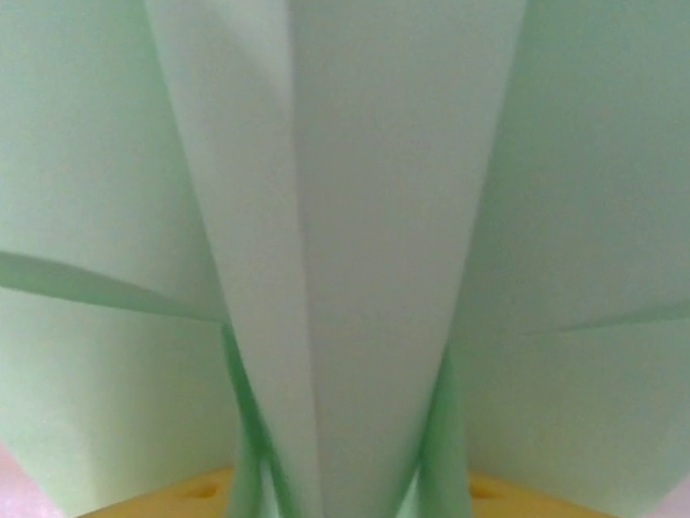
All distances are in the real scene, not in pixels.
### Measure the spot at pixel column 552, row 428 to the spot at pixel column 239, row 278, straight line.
2 inches

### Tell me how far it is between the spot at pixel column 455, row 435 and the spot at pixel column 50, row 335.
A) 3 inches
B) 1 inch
A) 3 inches

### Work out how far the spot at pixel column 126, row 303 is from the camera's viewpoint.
3 inches

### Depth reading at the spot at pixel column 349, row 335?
3 inches

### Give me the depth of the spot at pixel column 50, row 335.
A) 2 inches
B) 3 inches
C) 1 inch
B) 3 inches

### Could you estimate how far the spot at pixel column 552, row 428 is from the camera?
3 inches

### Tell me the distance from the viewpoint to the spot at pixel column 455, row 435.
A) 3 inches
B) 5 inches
A) 3 inches

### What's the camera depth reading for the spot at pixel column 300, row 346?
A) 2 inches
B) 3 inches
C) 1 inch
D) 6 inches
B) 3 inches

